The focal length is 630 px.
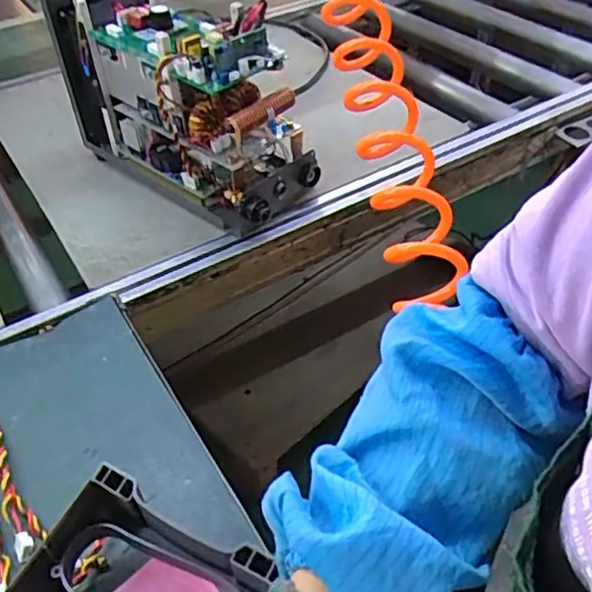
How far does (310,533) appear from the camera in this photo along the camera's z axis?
254mm

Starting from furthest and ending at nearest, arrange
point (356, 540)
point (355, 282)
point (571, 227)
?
point (355, 282), point (571, 227), point (356, 540)

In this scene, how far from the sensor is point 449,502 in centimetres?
28.3

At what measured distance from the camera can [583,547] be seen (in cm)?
22.5

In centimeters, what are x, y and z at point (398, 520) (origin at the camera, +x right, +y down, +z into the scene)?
(4.1, 9.0, 25.4)

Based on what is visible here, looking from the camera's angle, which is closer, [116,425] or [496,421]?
[496,421]

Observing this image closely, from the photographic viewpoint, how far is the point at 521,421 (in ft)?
0.989

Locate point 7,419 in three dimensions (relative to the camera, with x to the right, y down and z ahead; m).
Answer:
(-0.259, 0.111, 0.565)

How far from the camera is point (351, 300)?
1.536 m

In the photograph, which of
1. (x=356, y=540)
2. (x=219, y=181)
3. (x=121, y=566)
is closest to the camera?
(x=356, y=540)

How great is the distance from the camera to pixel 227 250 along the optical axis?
29.90 inches

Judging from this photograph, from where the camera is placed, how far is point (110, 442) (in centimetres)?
54.9

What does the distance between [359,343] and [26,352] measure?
33.81 inches

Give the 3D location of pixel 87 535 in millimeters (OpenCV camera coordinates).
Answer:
(-147, 168, 444)

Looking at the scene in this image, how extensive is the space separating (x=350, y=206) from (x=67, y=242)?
0.361 metres

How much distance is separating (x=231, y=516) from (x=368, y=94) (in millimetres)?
351

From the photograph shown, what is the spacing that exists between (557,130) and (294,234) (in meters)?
0.493

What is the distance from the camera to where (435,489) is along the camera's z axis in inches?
11.13

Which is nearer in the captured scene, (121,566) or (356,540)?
(356,540)

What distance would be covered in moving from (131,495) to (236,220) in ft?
1.398

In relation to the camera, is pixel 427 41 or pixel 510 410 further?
pixel 427 41

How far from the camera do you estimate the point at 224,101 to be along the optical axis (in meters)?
0.759

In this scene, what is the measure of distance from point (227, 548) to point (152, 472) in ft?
0.310
